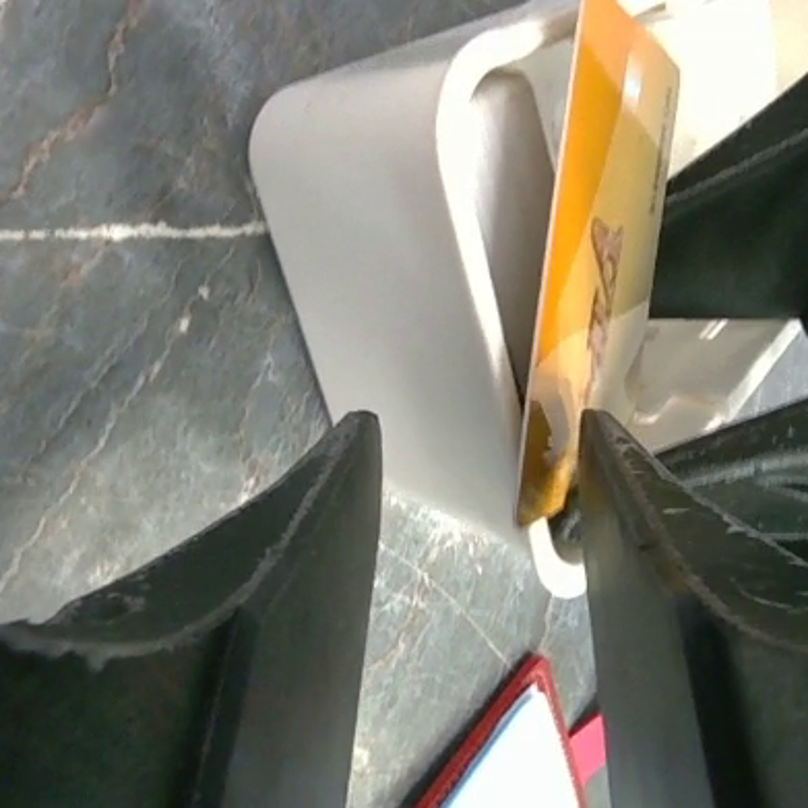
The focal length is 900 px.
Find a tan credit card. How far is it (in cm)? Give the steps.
Position in the image: (604, 228)
Opposite edges: (566, 501), (633, 20)
Apparent size = √((633 - 566)² + (501 - 20)²) = 486 px
Real size ≈ 8.1 cm
Distance = focal length · real size / apparent size = 900 · 8.1 / 486 = 15.0 cm
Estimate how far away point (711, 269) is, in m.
0.196
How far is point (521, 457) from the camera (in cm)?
14.0
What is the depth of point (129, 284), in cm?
15.3
